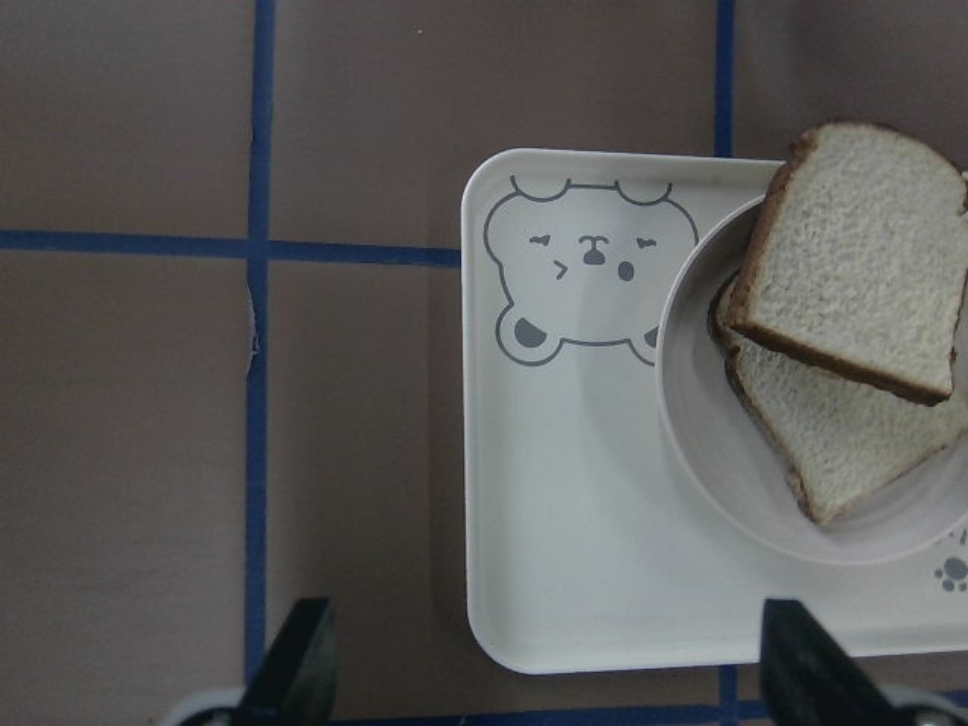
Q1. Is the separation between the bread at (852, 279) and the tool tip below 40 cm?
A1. Yes

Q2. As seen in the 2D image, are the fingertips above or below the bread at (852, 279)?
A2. Below

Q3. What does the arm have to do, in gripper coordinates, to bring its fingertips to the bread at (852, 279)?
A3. Right by 15.0 cm, up by 7.8 cm, forward by 16.6 cm

